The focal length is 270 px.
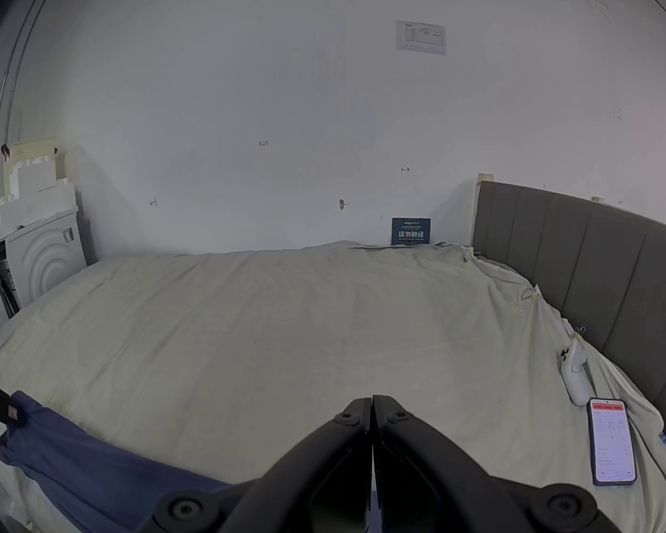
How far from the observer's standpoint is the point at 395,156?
3.439 feet

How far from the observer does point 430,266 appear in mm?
822

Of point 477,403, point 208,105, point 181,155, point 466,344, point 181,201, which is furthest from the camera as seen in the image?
point 181,201

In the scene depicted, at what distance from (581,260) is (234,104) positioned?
1.353 metres

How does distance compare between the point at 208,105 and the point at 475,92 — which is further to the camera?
the point at 208,105

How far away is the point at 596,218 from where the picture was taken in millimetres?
357

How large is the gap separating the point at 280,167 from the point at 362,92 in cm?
47.0

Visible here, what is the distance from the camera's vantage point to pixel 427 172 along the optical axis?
105.8 cm

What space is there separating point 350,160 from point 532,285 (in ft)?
2.755

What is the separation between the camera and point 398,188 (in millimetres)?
1095

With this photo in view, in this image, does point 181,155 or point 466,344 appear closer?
point 466,344

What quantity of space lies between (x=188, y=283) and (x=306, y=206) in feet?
1.908

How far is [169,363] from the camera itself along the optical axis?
1.479 ft

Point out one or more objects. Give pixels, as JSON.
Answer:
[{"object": "headboard", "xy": [632, 284]}]

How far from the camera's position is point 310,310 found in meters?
0.615

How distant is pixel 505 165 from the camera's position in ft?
3.288

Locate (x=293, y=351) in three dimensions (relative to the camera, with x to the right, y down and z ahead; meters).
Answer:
(-0.077, 0.157, 0.482)

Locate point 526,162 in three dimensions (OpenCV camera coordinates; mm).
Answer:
(896, -522, 981)
